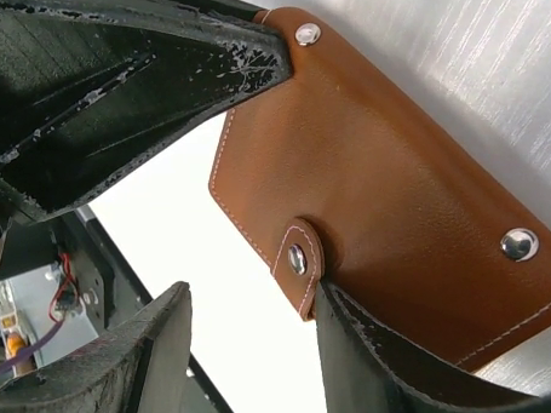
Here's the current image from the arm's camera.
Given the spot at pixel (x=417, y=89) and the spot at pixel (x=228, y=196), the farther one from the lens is the spot at pixel (x=228, y=196).
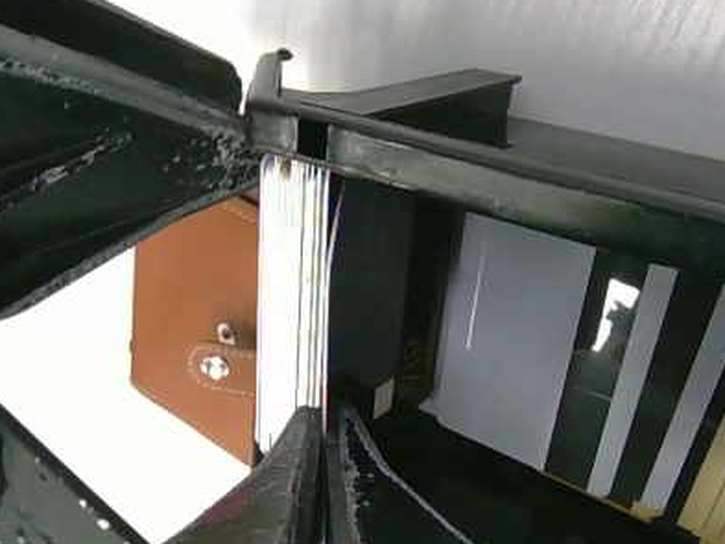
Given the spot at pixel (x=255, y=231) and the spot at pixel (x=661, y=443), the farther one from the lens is the spot at pixel (x=255, y=231).
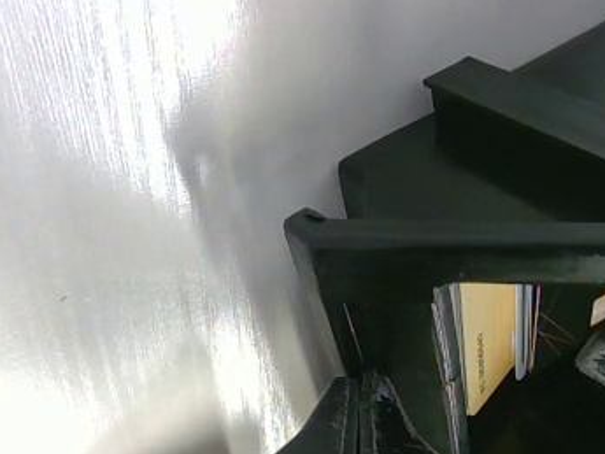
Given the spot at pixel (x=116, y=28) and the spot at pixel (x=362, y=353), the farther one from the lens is the spot at pixel (x=362, y=353).
